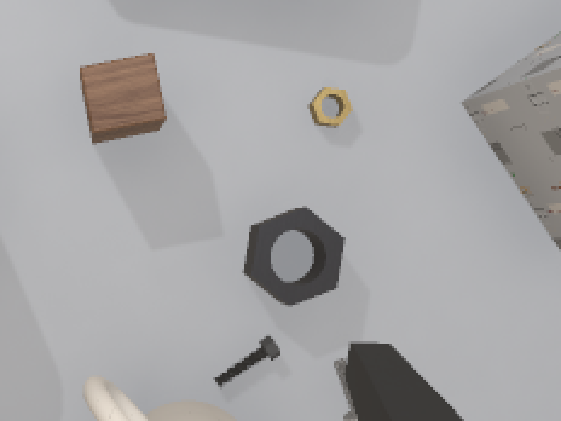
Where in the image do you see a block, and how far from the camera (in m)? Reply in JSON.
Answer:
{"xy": [122, 97], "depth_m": 0.340}

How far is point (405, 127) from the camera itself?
411 mm

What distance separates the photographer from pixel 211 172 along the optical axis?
391 millimetres

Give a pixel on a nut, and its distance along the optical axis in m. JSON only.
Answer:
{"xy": [320, 264], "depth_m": 0.387}

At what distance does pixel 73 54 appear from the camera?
14.88 inches

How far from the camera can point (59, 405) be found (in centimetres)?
37.2
